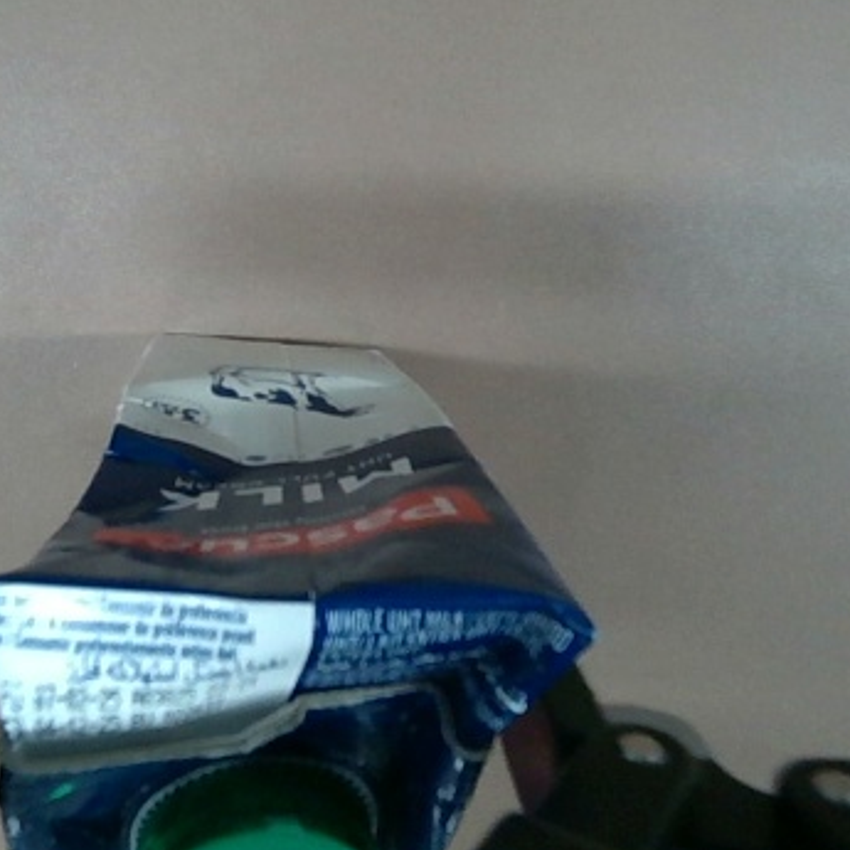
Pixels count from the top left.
what sideways move puts the gripper in line with the green cap?

0.004 m to the right

